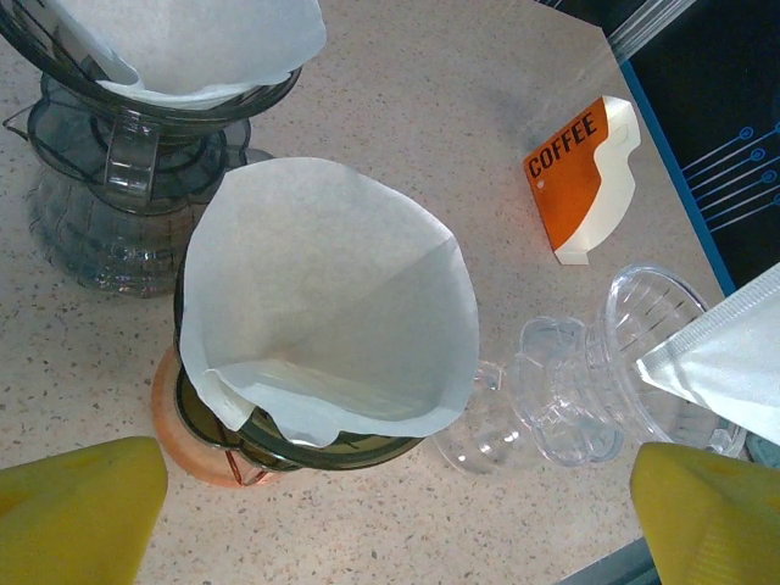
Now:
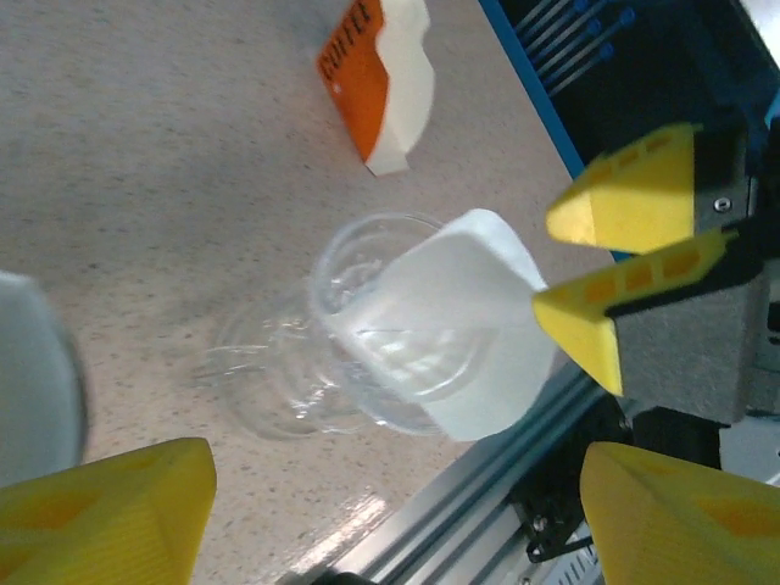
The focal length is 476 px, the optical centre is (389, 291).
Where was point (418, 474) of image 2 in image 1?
[575, 555]
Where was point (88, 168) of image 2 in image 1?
hidden
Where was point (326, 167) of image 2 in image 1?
[522, 246]
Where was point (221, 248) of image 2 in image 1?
hidden
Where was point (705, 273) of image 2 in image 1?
out of view
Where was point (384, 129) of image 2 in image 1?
[583, 223]
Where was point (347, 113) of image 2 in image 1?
[546, 206]
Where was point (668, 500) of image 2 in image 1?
on the gripper
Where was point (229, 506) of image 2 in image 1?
[413, 520]
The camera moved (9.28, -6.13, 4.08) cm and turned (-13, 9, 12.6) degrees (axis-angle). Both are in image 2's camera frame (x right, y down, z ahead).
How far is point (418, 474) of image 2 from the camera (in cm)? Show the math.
Same point in image 1: (575, 555)
Lens distortion: small
With the camera's turn undone = (575, 555) rotated by (13, -9, -12.6) degrees = (517, 387)
Disparity in x = 517 − 418 = 99 px
Pixels from centre = 517 − 389 = 128 px
Depth = (focal length × move right − pixels from centre × move ahead) / disparity = (476 × 9.28 − 128 × 4.08) / 99 = (4417.28 − 522.24) / 99 = 3895.04 / 99 = 39.3 cm
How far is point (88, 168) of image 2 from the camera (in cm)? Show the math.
Same point in image 1: hidden, so can't triangulate
Depth by eye ≈ 32.2 cm
